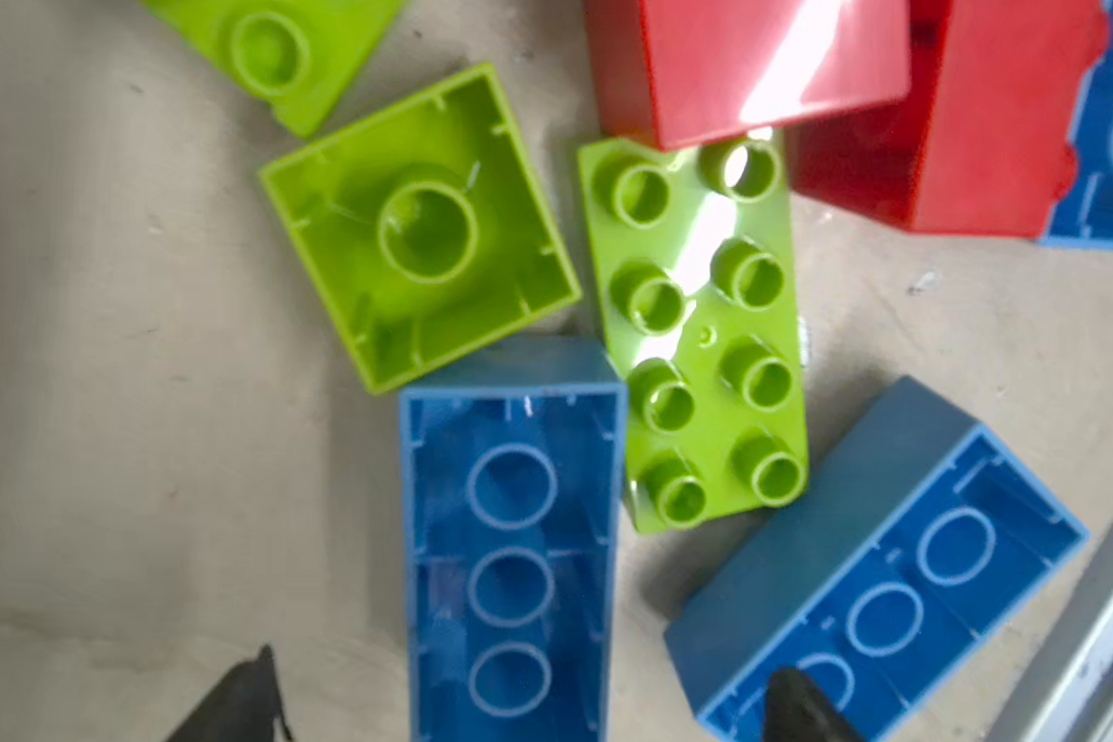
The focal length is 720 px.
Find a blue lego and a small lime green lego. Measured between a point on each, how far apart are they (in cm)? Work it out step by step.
Blue lego: pixel (882, 575), depth: about 12.0 cm
Small lime green lego: pixel (415, 211), depth: about 9.8 cm
Offset across the image: about 9.2 cm
Depth offset = 12.0 - 9.8 = 2.2 cm
Distance = sqrt(offset across the image^2 + depth offset^2) = sqrt(9.2^2 + 2.2^2) = 9.5 cm
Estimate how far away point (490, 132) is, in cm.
9.4
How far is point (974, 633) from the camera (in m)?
0.121
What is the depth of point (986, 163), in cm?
9.1
